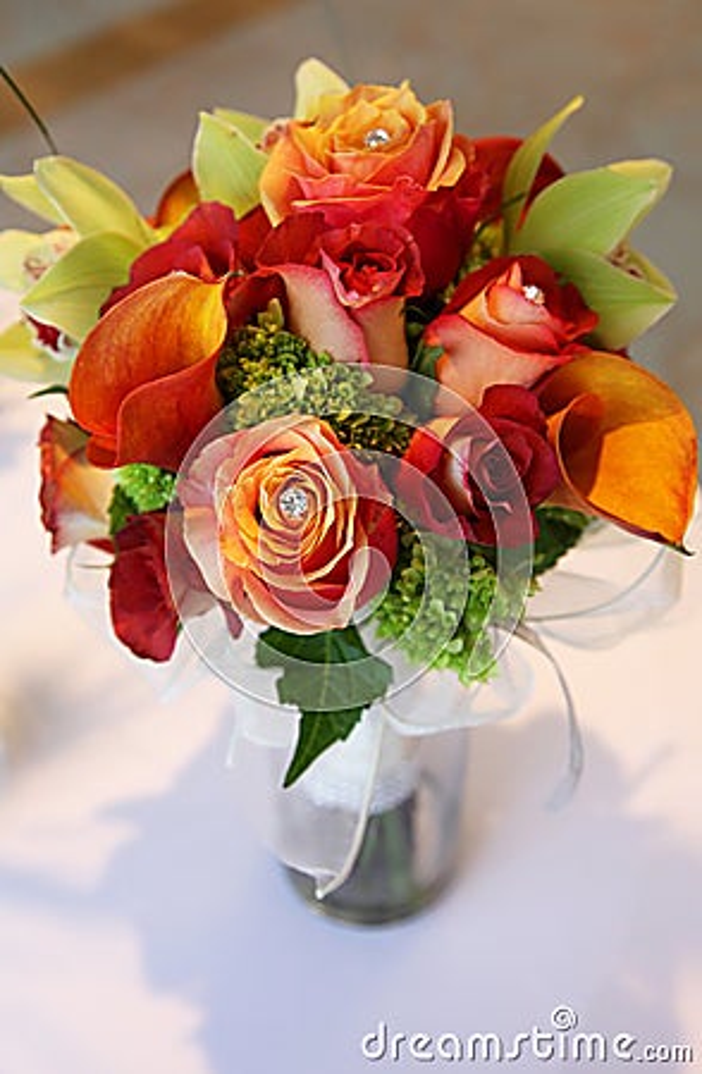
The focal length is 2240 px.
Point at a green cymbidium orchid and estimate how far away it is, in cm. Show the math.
Position in the image: (590, 232)
Endpoints: (533, 134), (648, 328)
Span in pixels = √((648 - 533)² + (328 - 134)²) = 226 px
Physical span ≈ 7.4 cm
Depth = focal length × physical span / span in pixels = 2240 × 7.4 / 226 = 73.3 cm
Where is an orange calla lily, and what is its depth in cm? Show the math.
Position in the image: (151, 373)
Endpoints: (108, 464), (194, 278)
Span in pixels = √((194 - 108)² + (464 - 278)²) = 205 px
Physical span ≈ 6.3 cm
Depth = focal length × physical span / span in pixels = 2240 × 6.3 / 205 = 68.8 cm
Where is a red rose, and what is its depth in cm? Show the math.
Position in the image: (483, 468)
Endpoints: (423, 523), (543, 414)
Span in pixels = √((543 - 423)² + (523 - 414)²) = 162 px
Physical span ≈ 4.9 cm
Depth = focal length × physical span / span in pixels = 2240 × 4.9 / 162 = 67.8 cm
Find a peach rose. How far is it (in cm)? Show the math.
Position in the image: (290, 523)
Endpoints: (206, 447), (366, 600)
Span in pixels = √((366 - 206)² + (600 - 447)²) = 221 px
Physical span ≈ 6.5 cm
Depth = focal length × physical span / span in pixels = 2240 × 6.5 / 221 = 65.9 cm
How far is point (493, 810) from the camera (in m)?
0.872
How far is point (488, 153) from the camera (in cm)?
77.8
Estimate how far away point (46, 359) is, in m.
0.793
